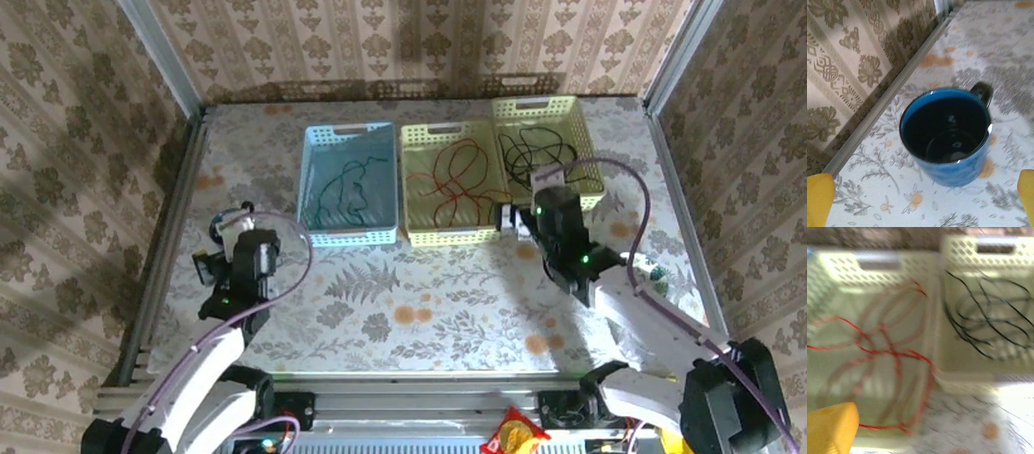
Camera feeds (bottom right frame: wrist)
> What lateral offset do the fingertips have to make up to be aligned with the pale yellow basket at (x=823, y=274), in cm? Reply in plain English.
The lateral move that lines the hand up with the pale yellow basket at (x=823, y=274) is 21.9 centimetres left.
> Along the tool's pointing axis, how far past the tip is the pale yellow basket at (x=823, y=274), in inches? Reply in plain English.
The forward offset of the pale yellow basket at (x=823, y=274) from the gripper's fingertips along the gripper's axis is 10.8 inches.
